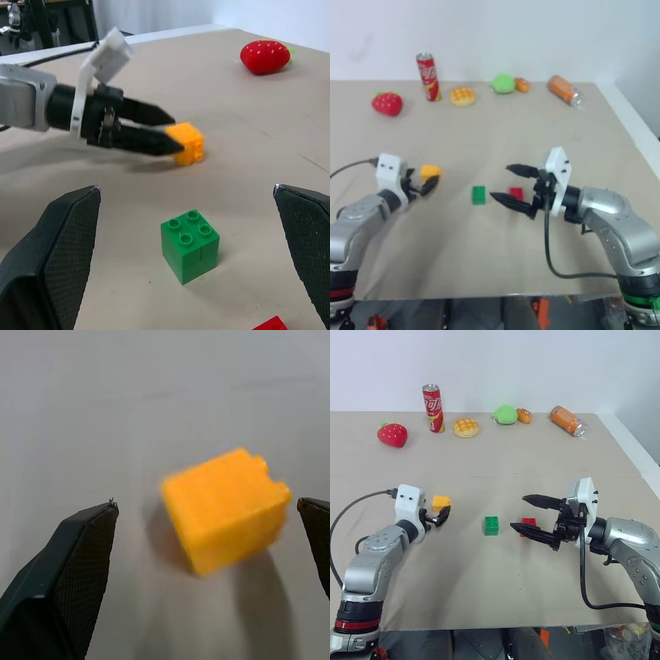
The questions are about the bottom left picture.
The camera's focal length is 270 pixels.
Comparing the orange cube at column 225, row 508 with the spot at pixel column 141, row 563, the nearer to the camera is the orange cube at column 225, row 508.
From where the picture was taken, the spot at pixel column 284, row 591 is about 11cm away.
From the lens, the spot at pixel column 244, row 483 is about 10cm away.
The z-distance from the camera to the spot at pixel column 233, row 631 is 10cm.
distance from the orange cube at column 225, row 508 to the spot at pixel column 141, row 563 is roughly 5cm
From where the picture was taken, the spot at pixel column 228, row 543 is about 10cm away.
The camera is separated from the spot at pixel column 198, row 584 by 11cm.
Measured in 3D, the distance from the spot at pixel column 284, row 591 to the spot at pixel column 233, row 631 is 3cm.
